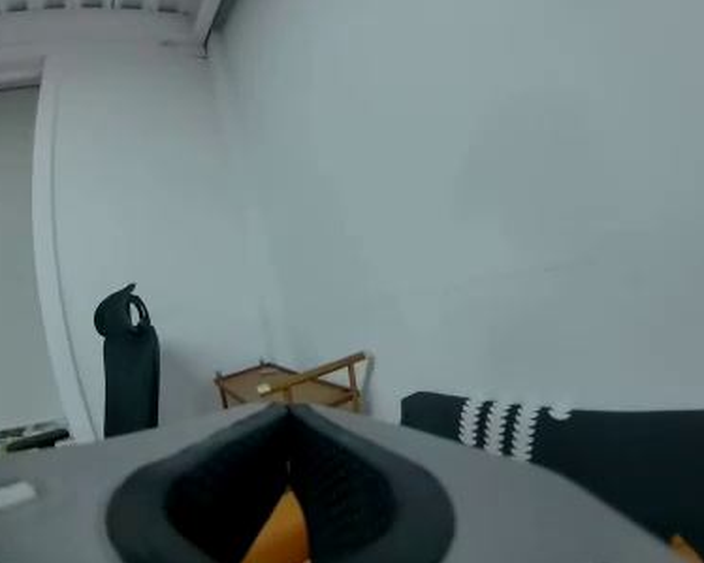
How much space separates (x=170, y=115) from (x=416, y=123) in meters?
1.324

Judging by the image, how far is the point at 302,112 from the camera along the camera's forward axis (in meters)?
0.961

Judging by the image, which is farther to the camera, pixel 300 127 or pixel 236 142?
pixel 236 142

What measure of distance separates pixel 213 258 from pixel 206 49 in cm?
140.7

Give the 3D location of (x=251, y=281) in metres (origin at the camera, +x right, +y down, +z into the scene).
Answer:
(-0.500, 0.003, 1.372)

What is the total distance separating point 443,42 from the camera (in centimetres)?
56.2

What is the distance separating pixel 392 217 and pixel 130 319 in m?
0.798

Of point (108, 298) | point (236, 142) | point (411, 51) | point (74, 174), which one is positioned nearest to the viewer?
point (411, 51)

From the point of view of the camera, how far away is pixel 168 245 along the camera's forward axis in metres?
1.136

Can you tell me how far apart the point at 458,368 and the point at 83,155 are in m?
1.711

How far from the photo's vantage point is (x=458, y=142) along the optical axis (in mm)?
611

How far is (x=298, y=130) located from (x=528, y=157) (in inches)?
31.52

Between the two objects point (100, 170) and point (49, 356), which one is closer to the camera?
point (49, 356)

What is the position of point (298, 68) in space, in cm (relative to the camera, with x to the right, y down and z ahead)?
(-17.4, -81.6, 92.9)

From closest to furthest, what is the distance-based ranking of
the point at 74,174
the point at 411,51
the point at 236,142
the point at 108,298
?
the point at 411,51, the point at 108,298, the point at 74,174, the point at 236,142

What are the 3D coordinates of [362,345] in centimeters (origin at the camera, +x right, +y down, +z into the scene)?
(3.7, 20.9, 94.4)

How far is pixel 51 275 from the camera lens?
795mm

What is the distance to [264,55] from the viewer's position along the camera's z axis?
1064 mm

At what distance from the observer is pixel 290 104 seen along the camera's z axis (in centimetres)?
99.9

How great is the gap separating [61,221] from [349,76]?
1309mm

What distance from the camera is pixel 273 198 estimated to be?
1180 millimetres

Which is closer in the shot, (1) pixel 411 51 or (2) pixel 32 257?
(1) pixel 411 51

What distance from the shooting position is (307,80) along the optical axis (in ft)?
2.985
